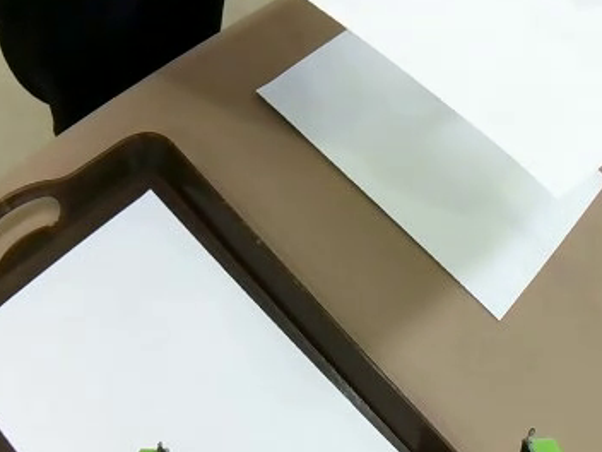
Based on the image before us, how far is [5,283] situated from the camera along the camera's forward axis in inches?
17.52

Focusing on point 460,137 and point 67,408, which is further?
point 460,137

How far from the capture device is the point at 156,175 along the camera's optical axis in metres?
0.500

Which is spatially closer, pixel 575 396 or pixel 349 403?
pixel 349 403

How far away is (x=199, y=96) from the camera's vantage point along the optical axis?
546 mm

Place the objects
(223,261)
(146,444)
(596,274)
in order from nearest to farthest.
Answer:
(146,444) < (223,261) < (596,274)

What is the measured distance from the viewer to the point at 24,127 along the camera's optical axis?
4.927ft

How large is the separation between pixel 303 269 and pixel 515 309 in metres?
0.187

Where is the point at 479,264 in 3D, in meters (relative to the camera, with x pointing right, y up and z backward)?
(0.155, -0.032, -0.519)

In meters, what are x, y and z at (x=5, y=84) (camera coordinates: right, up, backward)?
(-0.813, 0.397, -1.546)

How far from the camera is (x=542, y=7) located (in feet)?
1.248

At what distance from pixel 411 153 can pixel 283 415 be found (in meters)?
0.261

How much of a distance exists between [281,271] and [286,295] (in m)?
0.019

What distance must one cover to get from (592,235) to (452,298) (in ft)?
0.562

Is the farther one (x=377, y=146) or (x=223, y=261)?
(x=377, y=146)

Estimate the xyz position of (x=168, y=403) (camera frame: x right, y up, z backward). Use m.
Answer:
(-0.097, -0.127, -0.429)

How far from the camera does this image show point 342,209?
52.0cm

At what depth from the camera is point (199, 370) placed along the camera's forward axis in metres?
0.442

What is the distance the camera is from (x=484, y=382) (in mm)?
477

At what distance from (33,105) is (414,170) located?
131.0 centimetres

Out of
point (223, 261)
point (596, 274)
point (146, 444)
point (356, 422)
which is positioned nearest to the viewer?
point (146, 444)

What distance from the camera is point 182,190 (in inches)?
19.49

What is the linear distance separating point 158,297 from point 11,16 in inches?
16.41
